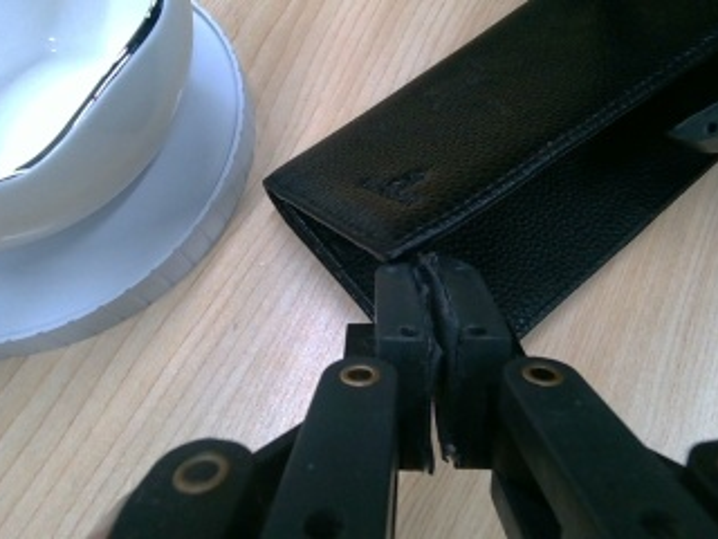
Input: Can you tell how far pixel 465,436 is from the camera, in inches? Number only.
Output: 3.1
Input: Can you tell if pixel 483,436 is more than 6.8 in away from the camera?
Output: Nope.
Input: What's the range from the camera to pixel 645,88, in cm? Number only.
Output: 12.3
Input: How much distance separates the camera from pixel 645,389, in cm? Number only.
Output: 15.6
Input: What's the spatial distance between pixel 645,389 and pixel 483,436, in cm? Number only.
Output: 10.7
